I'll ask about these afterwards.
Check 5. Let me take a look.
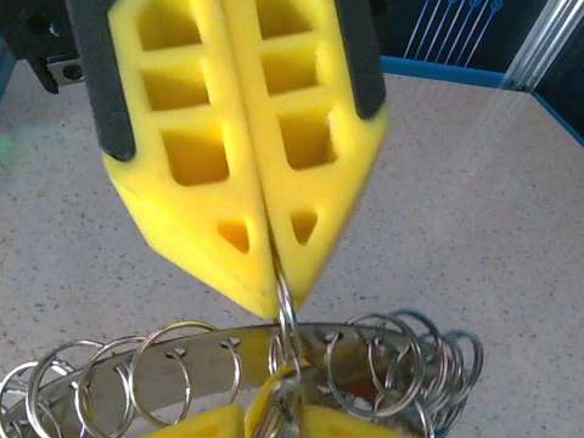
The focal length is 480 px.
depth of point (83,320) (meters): 0.291
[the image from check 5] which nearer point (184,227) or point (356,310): point (184,227)
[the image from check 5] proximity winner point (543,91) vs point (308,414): point (308,414)
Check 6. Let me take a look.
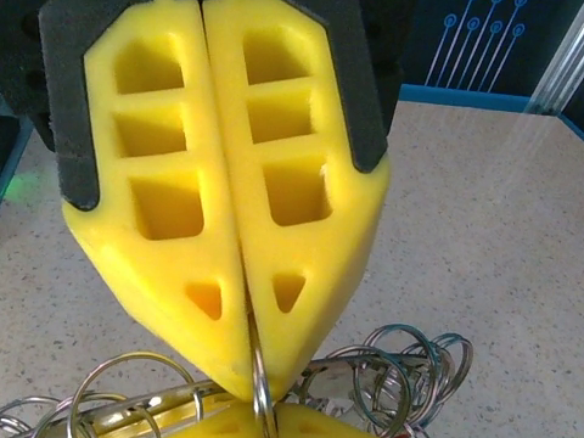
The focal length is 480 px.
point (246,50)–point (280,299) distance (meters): 0.042
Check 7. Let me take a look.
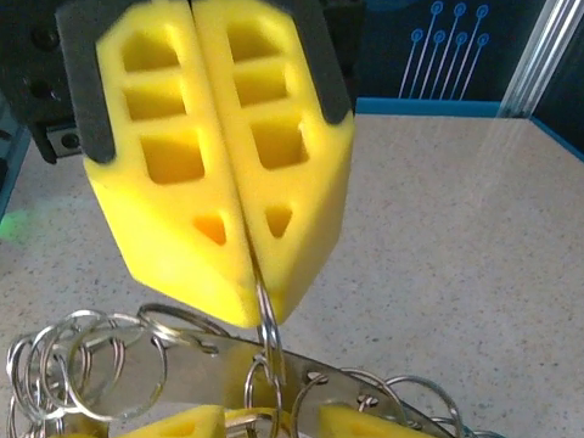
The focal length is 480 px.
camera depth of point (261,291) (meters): 0.080
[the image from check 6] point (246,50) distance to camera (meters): 0.082
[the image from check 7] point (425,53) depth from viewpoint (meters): 0.756
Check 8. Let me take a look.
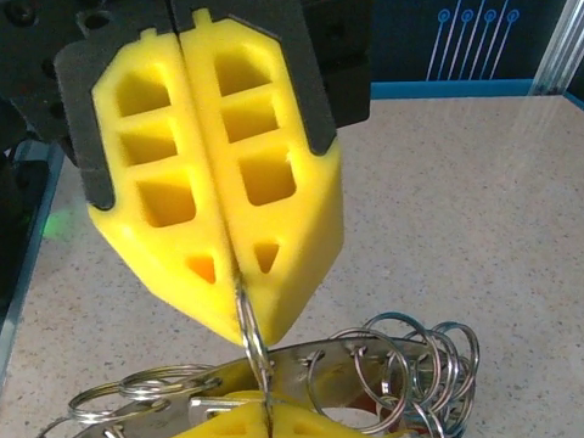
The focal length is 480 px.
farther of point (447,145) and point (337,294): point (447,145)
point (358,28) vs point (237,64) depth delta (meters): 0.038
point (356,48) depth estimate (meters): 0.143
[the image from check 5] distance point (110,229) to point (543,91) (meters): 0.735
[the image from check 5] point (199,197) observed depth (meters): 0.081
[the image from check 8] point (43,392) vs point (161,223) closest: point (161,223)
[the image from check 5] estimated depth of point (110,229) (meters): 0.353
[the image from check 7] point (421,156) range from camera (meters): 0.619
